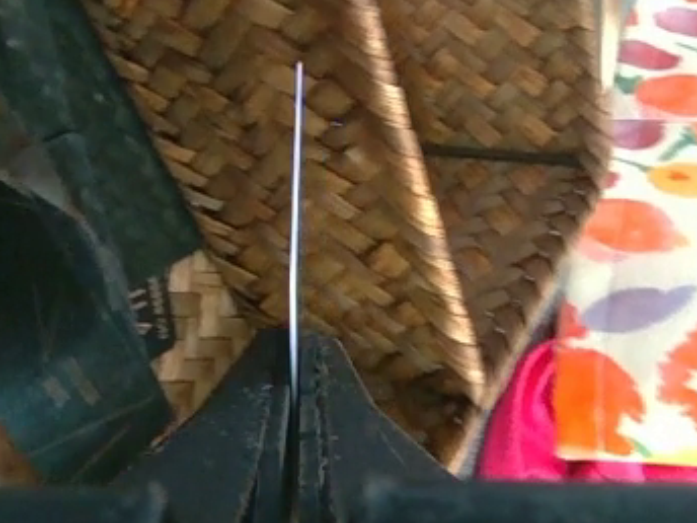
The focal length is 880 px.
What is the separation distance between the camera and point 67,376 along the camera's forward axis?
202 mm

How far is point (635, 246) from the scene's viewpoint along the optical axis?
279mm

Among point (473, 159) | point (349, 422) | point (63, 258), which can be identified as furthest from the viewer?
point (473, 159)

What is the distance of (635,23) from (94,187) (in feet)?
0.814

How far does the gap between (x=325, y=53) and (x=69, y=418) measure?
0.344 feet

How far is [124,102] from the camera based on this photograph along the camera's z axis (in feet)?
0.680

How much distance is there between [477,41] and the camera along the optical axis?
261 millimetres

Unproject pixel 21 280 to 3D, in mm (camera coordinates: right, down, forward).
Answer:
(-72, 4, 188)

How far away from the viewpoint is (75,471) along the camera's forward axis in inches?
8.11

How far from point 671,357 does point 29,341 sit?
0.175m

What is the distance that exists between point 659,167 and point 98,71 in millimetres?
194

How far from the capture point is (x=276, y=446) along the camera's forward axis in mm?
102

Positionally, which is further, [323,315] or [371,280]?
[323,315]

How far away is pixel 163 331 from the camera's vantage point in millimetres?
233

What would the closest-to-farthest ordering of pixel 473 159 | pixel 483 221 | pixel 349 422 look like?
pixel 349 422 → pixel 483 221 → pixel 473 159

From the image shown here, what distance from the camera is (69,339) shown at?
0.201 meters

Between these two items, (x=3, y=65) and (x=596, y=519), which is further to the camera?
(x=3, y=65)

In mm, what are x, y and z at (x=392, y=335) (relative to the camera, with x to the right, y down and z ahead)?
(11, 19, 221)

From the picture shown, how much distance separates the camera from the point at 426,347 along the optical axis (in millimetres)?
216

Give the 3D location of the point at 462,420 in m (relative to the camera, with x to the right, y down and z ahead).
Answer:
(0.028, 0.039, 0.217)

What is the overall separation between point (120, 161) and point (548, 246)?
0.123 meters

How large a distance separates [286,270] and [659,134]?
160mm

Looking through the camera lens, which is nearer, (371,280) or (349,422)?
(349,422)
